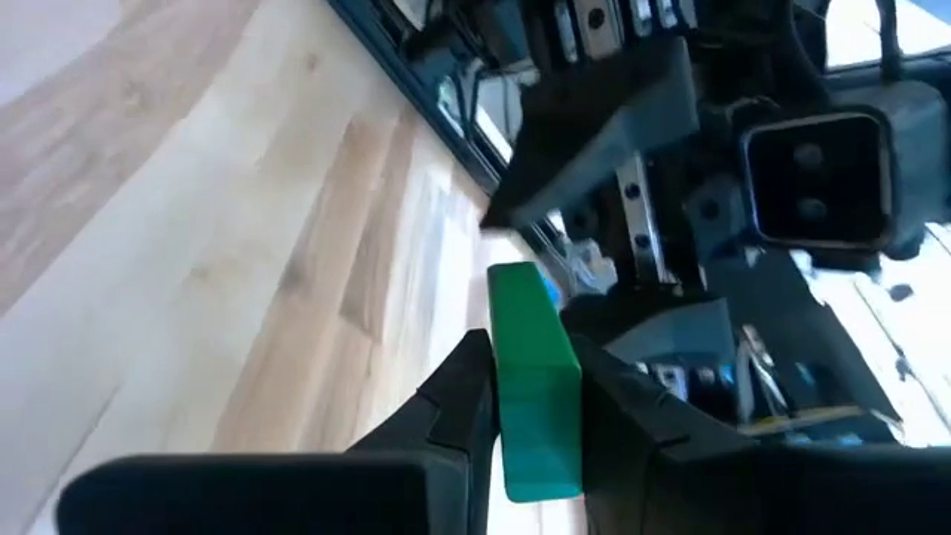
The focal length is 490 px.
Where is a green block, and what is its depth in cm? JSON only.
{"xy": [540, 370], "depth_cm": 8.7}
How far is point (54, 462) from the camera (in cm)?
16.2
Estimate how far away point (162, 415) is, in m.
0.20
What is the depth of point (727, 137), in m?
0.17
